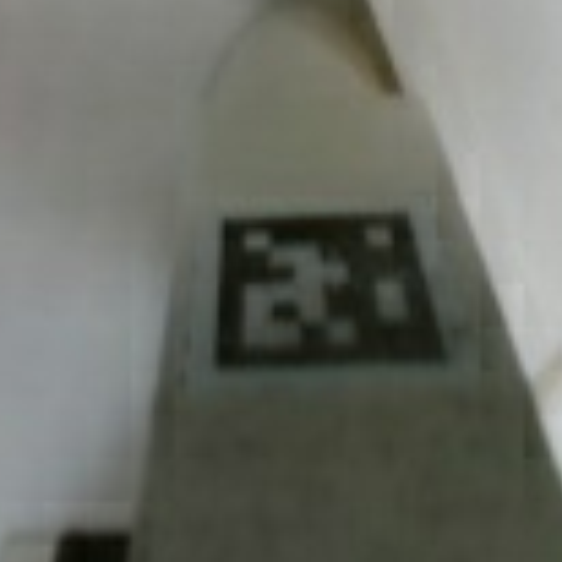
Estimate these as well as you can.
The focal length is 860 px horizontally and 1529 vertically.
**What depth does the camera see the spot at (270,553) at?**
5.9 cm.

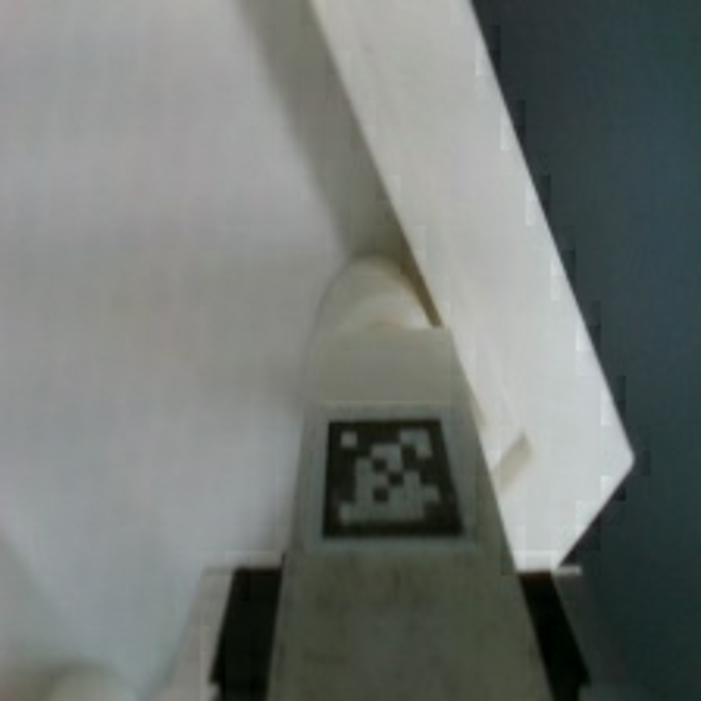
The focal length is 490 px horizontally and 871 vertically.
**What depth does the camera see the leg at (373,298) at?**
11.8 cm.

